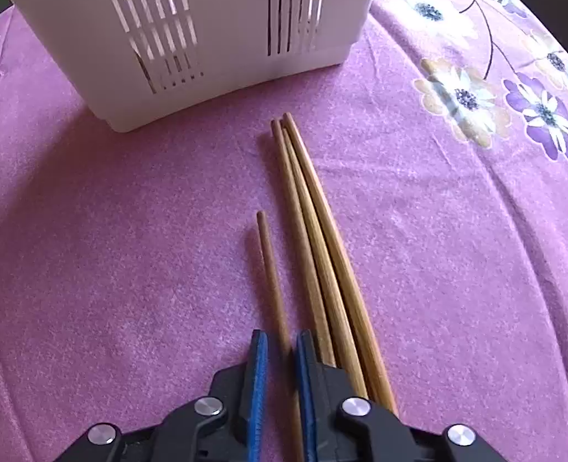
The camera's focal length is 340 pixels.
<question>depth of the spot at (x=482, y=221)
No need to be exact. Tell me briefly.</question>
<answer>About 14 centimeters.</answer>
<question>Compare the spot at (x=252, y=175) with the white slotted utensil holder at (x=195, y=0): which one is closer to the camera? Answer in a sentence.</question>
<answer>The closer one is the white slotted utensil holder at (x=195, y=0).</answer>
<question>How far would I have to move to get from the white slotted utensil holder at (x=195, y=0) to the spot at (x=60, y=306) in a straight line? No need to be exact. Answer in a sentence.</question>
<answer>They're about 14 centimeters apart.</answer>
<question>Give me the range from the camera to the spot at (x=284, y=179). No need to be exact. Answer in a sentence.</question>
<answer>I'd say 14 centimeters.</answer>
<question>Determine the distance from the spot at (x=482, y=221) to the spot at (x=252, y=175). No need to be exact. Tell me briefly.</question>
<answer>Somewhere around 11 centimeters.</answer>
